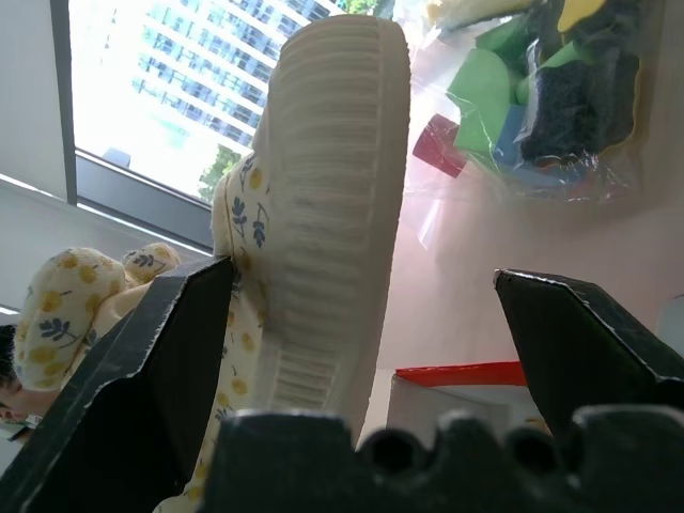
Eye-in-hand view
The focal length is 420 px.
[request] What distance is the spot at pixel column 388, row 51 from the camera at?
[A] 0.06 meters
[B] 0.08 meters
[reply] [B]
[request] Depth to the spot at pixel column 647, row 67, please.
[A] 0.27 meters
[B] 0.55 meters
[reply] [A]
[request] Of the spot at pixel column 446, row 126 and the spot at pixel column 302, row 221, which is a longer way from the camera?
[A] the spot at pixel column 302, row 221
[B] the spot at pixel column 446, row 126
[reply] [B]
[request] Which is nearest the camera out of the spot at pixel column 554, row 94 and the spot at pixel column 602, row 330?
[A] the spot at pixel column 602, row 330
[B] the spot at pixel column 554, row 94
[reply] [A]
